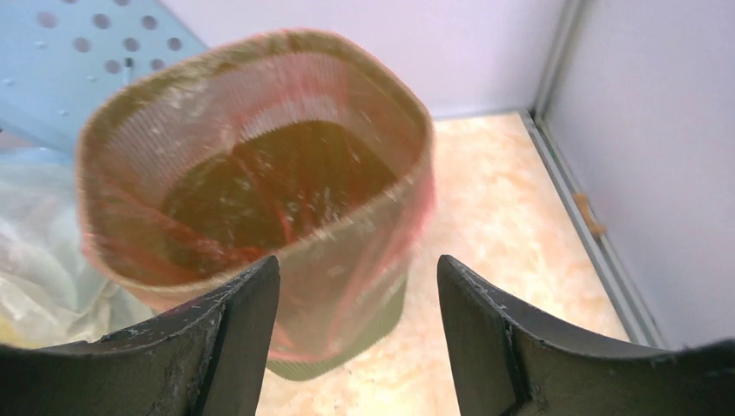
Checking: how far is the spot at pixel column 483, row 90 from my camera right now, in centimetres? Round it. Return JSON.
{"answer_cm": 72}

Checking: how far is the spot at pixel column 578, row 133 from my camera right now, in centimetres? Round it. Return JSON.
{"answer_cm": 64}

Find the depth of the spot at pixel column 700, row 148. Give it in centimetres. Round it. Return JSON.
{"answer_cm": 41}

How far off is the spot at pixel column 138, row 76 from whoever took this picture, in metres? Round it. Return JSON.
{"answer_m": 0.58}

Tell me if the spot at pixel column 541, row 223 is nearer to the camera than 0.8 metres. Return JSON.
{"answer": true}

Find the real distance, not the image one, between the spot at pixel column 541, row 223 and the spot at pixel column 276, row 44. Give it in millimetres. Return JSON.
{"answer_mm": 441}

